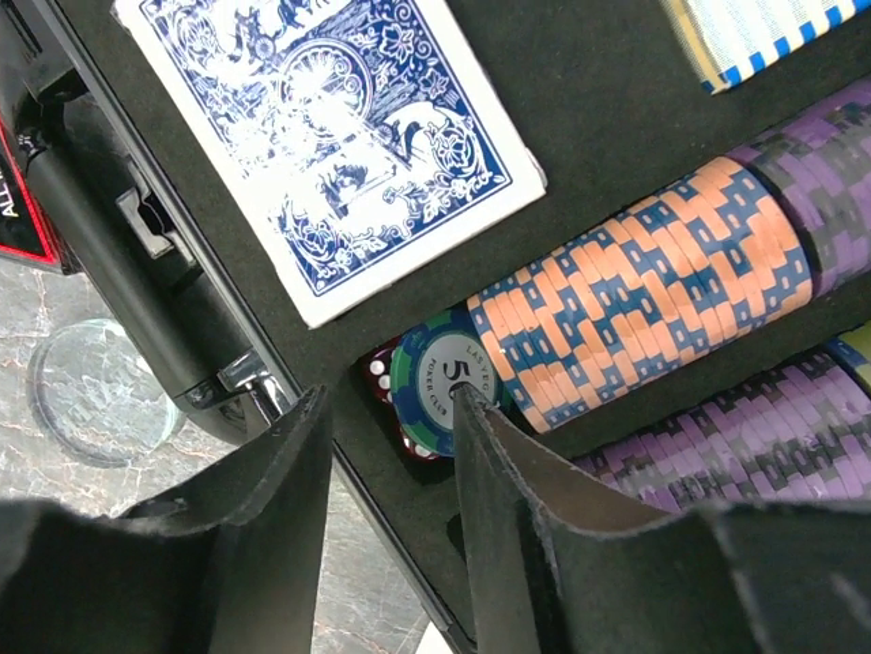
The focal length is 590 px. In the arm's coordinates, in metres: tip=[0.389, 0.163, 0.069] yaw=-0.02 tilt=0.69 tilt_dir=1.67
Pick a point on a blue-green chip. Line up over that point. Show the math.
Blue-green chip: pixel (438, 354)
Going straight down, the gripper lands at: (394, 388)
Gap right in the picture: about 0.011 m
Gap up in the picture: about 0.009 m
Picture right, in the arm's axes = (cos(yaw), sin(yaw)) = (cos(-0.02), sin(-0.02)) = (1.000, -0.020)
Picture up, in the arm's axes = (-sin(yaw), cos(yaw)) = (0.020, 1.000)
Move = gap right * picture right + gap up * picture up = 0.011 * (1.000, -0.020) + 0.009 * (0.020, 1.000) = (0.011, 0.009) m
New position = tip + move = (0.389, 0.163) + (0.011, 0.009) = (0.400, 0.172) m
Length of the move = sqrt(0.011^2 + 0.009^2) = 0.014 m
Lined up already (within 0.02 m)? 0.014 < 0.02, so yes
